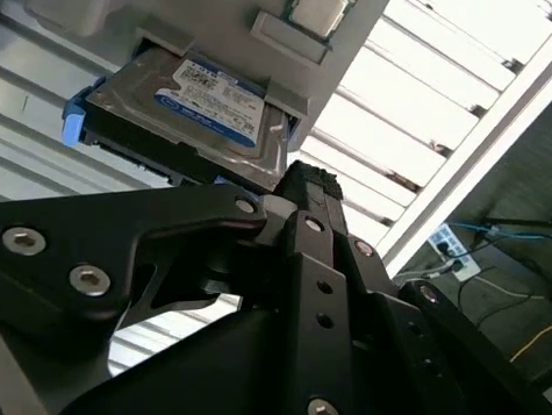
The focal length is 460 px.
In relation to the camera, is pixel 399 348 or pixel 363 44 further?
pixel 363 44

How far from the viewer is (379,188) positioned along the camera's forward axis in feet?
1.313

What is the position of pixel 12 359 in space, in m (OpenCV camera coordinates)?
(-0.038, 0.022, 0.066)

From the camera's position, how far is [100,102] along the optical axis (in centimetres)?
21.1

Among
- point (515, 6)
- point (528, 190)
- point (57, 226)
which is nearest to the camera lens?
point (57, 226)

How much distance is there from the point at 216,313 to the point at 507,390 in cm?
41.1

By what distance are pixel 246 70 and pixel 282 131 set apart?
0.077 m

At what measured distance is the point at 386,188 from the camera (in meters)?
0.400

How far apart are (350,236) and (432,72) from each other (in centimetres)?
26.3

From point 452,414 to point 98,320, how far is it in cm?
5.8

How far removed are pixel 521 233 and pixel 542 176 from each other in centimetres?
17.4

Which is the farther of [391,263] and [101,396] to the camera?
[391,263]

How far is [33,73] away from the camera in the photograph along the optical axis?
0.362 meters

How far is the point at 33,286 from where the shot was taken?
0.066m

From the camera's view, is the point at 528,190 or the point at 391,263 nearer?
the point at 391,263

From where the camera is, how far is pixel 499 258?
1376 millimetres

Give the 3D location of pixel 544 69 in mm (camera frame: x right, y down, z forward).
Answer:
(200, -103, 341)

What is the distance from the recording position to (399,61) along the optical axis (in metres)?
0.344

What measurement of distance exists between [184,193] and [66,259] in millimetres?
36

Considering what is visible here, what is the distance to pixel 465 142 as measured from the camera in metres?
0.374

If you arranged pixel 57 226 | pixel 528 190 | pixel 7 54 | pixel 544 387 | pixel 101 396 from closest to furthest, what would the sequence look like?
pixel 101 396 → pixel 57 226 → pixel 7 54 → pixel 528 190 → pixel 544 387

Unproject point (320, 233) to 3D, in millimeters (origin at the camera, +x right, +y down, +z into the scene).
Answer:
(12, 7, 120)

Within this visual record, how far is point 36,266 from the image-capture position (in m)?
0.070
